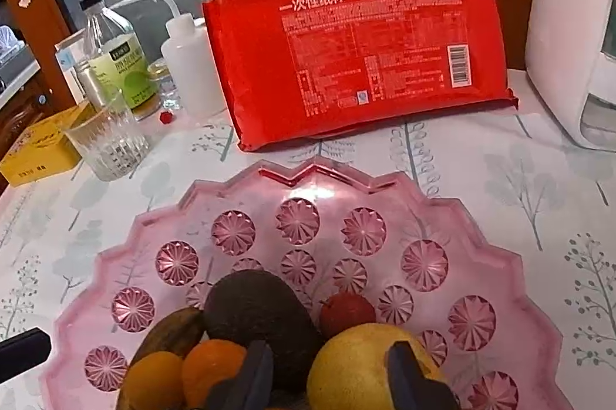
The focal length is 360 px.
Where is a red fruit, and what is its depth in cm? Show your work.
Position in the image: (345, 309)
Opposite edges: (319, 320), (369, 303)
Apparent span = √((369 − 319)² + (320 − 303)²) = 53 px
Real span ≈ 2.9 cm
Depth = focal length × real span / apparent span = 360 × 2.9 / 53 = 19.7 cm
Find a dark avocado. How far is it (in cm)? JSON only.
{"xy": [251, 304], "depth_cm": 18.4}
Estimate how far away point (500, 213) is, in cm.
26.4
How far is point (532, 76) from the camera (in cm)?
33.6
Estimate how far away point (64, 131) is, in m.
0.300
